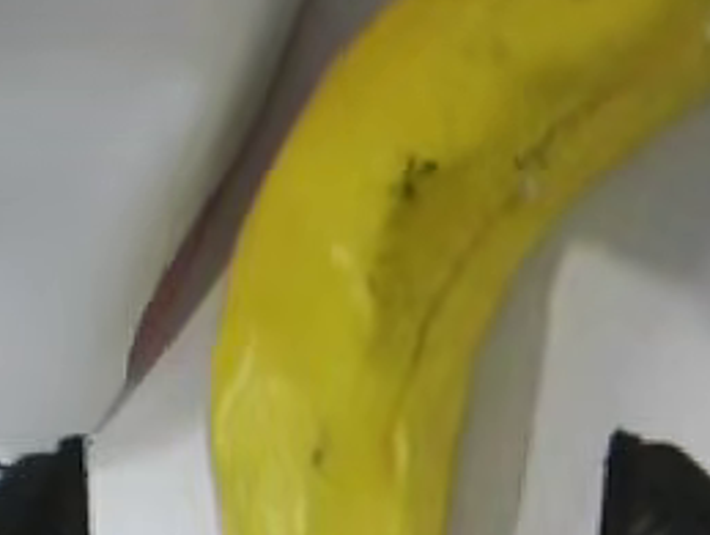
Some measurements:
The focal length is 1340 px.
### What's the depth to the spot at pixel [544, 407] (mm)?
The range from the camera to the spot at pixel [544, 407] is 193 millimetres.

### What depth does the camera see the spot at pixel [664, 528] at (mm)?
The distance between the lens and the spot at pixel [664, 528] is 100 millimetres.

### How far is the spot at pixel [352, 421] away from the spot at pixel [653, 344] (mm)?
In the real scene, the spot at pixel [352, 421] and the spot at pixel [653, 344] are separated by 46 millimetres, point to point.

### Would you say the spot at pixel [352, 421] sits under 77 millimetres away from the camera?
no

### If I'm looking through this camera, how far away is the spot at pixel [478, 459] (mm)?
The spot at pixel [478, 459] lies at roughly 197 millimetres from the camera.

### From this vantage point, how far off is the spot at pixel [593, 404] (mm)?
From the lens, the spot at pixel [593, 404] is about 190 millimetres away.

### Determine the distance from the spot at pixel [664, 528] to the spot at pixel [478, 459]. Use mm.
Taking depth into account, the spot at pixel [664, 528] and the spot at pixel [478, 459] are 97 millimetres apart.

